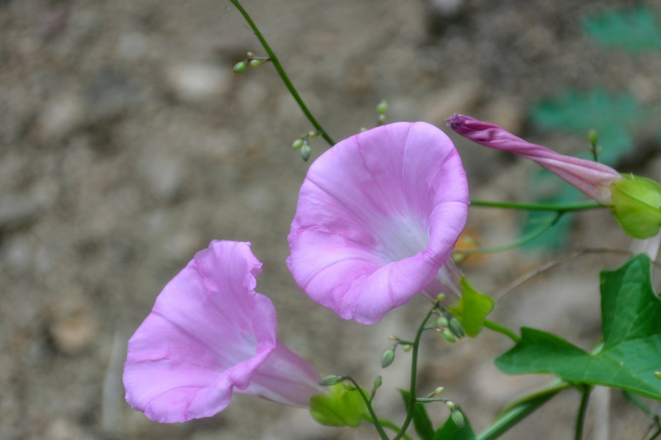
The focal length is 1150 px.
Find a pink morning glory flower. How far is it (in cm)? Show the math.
Location: (380, 221)
Edges: (329, 307), (436, 127)
Span in pixels = sqrt((436 - 329)**2 + (307 - 127)**2) = 209 px
Actual span ~ 5.3 cm
Distance = focal length * actual span / span in pixels = 1150 * 5.3 / 209 = 29.2 cm
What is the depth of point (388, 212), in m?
0.307
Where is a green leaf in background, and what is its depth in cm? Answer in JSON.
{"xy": [642, 351], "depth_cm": 30.5}
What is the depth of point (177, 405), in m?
0.295
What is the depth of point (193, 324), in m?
0.315
